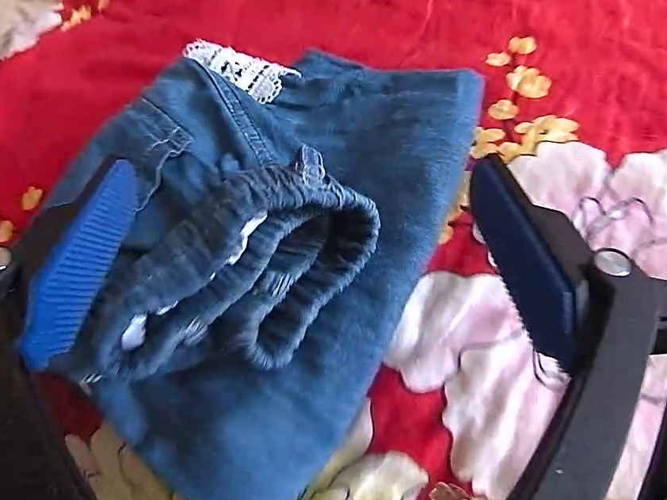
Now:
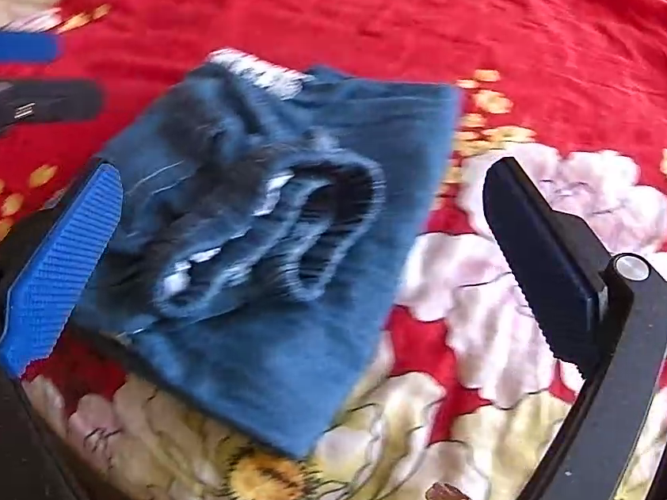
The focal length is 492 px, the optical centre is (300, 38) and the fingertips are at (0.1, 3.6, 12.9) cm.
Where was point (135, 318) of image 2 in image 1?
[91, 371]
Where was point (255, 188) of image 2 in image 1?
[218, 238]
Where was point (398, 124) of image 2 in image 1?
[398, 132]
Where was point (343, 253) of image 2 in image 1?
[318, 311]
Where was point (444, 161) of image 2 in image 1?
[457, 177]
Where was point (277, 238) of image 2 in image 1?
[243, 290]
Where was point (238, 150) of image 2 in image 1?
[206, 179]
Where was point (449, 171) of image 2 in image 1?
[464, 189]
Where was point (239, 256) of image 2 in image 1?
[200, 310]
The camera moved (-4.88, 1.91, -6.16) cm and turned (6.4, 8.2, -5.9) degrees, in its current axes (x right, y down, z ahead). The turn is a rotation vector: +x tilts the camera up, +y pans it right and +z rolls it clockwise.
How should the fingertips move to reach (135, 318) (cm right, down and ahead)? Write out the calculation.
In image 1: (91, 371)
Lens distortion: too large to triangulate
Depth ≈ 18.7 cm
Right of the camera ≈ -7.5 cm
Down from the camera ≈ 12.7 cm
From the fingertips = (right, down, depth) − fingertips = (-7.5, 12.7, 18.7) − (0.1, 3.6, 12.9) = (-7.6, 9.1, 5.8) cm
Would the fingertips close on that exact spot? no
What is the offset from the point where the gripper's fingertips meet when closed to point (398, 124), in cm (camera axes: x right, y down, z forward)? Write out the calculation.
In image 1: (398, 132)
Lens distortion: small
With the camera's turn undone = (398, 132) rotated by (-6.4, -8.2, 5.9) degrees = (315, 195)
Parallax in x = 315 − 398 = -83 px
Pixels from centre = 315 − 300 = 15 px
Depth = (focal length × move right − pixels from centre × move ahead) ÷ parallax = (492 × (-4.88) − 15 × (-6.16)) ÷ (-83) = (-2400.96 − (-92.4)) ÷ (-83) = -2308.56 ÷ (-83) = 27.8 cm
Right of the camera ≈ 5.7 cm
Down from the camera ≈ 5.0 cm
From the fingertips = (right, down, depth) − fingertips = (5.7, 5.0, 27.8) − (0.1, 3.6, 12.9) = (5.6, 1.4, 14.9) cm
Would the fingertips close on that exact spot? no
